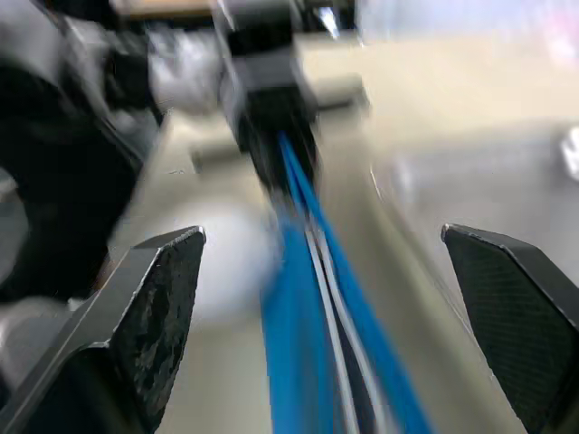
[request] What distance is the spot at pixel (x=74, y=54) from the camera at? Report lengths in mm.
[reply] 298 mm
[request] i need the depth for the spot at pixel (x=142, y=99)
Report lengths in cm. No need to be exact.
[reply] 32 cm
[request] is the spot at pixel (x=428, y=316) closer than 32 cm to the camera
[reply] yes
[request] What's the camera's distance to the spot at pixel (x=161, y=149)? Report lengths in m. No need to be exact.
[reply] 0.42 m
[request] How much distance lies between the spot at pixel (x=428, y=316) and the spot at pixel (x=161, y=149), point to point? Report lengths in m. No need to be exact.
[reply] 0.34 m
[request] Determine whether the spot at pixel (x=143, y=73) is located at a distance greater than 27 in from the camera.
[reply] no
